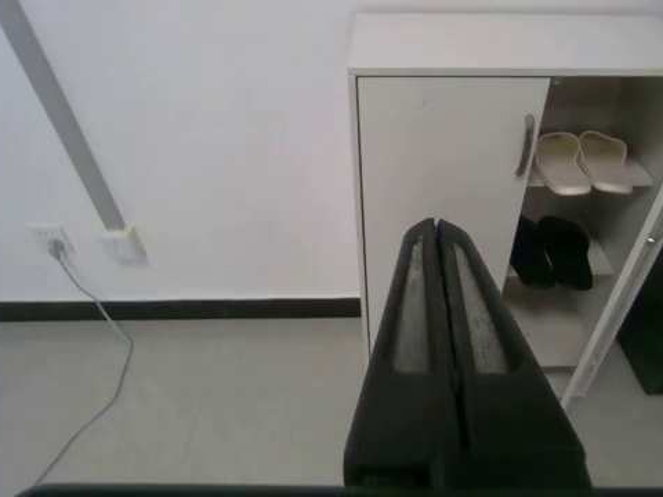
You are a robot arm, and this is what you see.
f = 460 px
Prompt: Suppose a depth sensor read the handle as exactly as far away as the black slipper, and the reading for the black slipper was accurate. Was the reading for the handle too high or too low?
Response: too high

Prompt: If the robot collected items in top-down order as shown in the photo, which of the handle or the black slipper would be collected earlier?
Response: the handle

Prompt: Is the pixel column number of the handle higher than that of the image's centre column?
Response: yes

